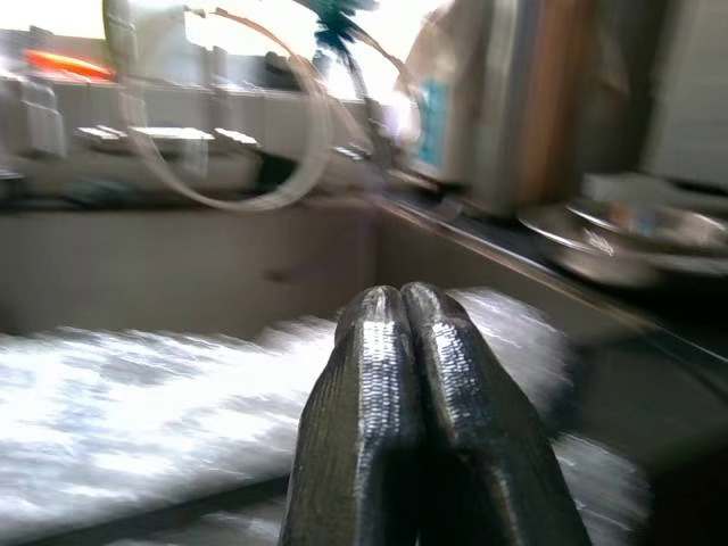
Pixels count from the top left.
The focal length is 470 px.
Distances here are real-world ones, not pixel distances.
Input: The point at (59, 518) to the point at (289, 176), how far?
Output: 0.557 meters.
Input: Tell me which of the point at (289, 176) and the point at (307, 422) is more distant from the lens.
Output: The point at (289, 176).
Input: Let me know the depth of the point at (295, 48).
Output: 0.581 meters.
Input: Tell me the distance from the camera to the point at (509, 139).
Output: 0.493 meters.
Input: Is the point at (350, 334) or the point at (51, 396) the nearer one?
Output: The point at (350, 334).
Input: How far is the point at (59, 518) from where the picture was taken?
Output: 0.099 meters.
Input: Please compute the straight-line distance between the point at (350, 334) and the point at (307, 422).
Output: 0.017 meters.
